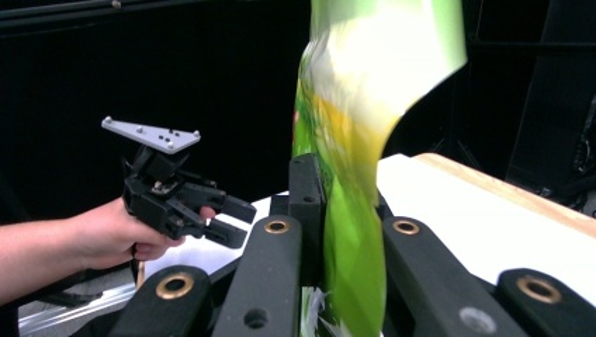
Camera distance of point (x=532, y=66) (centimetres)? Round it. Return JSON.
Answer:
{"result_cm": 111}
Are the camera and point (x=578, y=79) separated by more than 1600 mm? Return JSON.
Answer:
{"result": false}
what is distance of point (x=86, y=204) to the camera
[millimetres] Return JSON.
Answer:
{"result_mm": 987}
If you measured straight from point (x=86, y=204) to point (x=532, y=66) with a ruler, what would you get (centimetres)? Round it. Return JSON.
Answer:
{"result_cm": 163}
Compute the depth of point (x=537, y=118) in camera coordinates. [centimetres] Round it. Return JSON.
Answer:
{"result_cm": 119}
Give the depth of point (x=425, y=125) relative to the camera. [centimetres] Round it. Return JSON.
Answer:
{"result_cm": 140}
